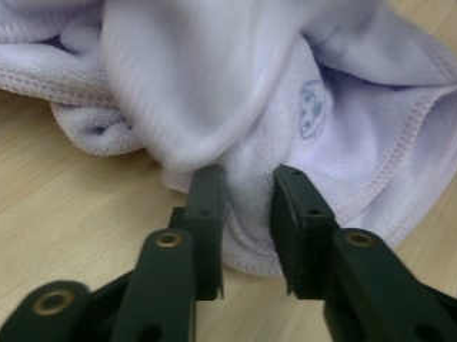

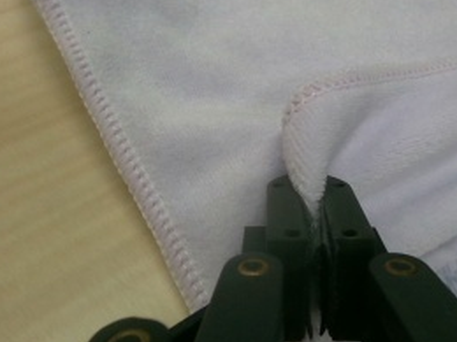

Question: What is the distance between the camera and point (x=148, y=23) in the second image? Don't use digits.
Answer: thirteen centimetres

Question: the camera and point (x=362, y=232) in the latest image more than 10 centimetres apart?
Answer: no

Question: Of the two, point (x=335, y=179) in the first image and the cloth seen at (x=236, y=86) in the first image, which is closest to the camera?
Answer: the cloth seen at (x=236, y=86) in the first image

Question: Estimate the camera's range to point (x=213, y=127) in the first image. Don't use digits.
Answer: ten centimetres

